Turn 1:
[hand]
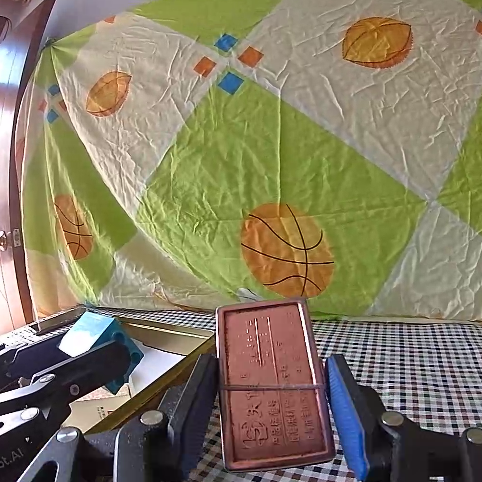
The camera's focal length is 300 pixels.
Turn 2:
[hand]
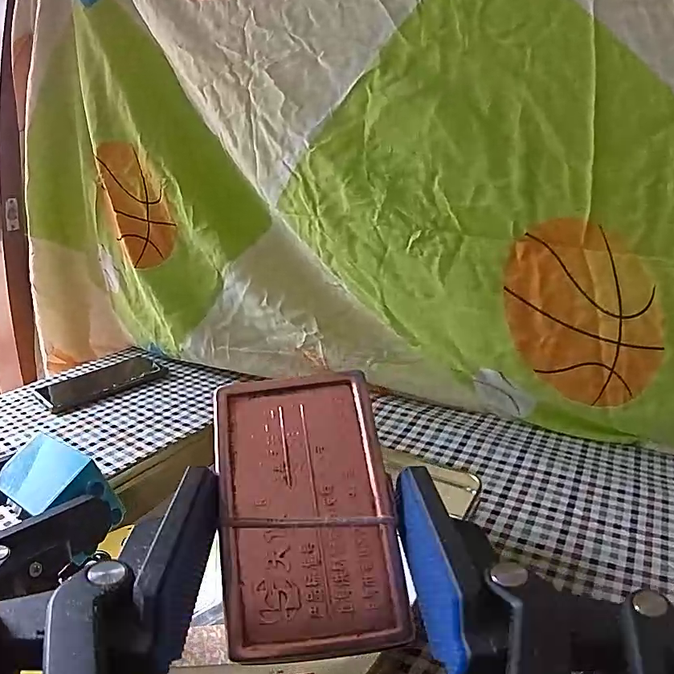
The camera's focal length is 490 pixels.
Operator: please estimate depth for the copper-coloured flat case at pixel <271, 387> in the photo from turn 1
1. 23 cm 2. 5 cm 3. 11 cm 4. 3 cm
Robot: 3.
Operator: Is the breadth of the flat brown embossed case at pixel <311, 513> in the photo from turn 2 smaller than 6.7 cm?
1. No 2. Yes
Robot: 2.
